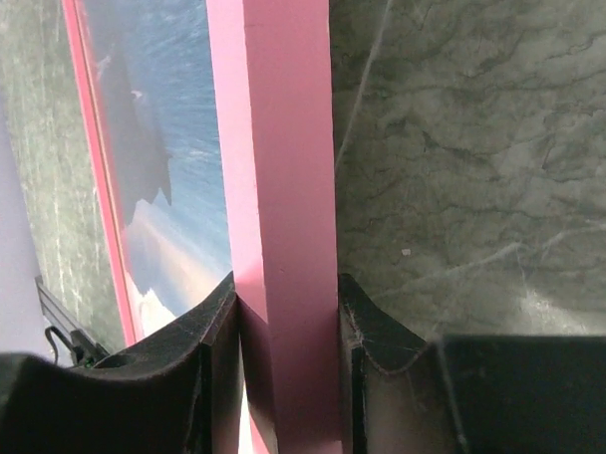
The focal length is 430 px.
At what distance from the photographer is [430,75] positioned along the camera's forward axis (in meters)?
0.155

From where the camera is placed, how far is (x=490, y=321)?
160 millimetres

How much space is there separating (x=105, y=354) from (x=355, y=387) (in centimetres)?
56.4

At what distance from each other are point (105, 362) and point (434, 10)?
0.147 meters

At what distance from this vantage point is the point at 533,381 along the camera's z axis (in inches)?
1.23

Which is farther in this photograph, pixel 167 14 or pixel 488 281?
pixel 167 14

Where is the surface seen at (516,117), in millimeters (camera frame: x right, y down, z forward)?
(69, -35, 137)

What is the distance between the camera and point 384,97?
17.1 cm

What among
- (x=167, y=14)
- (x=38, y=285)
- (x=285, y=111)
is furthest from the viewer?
(x=38, y=285)

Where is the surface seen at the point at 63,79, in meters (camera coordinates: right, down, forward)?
(-0.242, -0.149, 0.439)

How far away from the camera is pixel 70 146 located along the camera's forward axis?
47.0cm

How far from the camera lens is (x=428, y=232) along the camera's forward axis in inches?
6.73

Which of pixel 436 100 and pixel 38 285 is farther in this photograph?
pixel 38 285

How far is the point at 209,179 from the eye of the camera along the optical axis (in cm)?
26.2

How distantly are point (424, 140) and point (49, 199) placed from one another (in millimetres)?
572

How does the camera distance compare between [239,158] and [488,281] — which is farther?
[488,281]

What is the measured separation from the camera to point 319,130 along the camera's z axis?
0.104 meters

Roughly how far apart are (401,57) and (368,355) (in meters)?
0.126

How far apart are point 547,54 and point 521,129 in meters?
0.023

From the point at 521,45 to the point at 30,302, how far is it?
0.860 m

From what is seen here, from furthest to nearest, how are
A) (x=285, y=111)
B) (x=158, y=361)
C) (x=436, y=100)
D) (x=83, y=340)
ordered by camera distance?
(x=83, y=340), (x=436, y=100), (x=285, y=111), (x=158, y=361)

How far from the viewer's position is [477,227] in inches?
6.12

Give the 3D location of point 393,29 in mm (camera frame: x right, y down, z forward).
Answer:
(34, -75, 161)
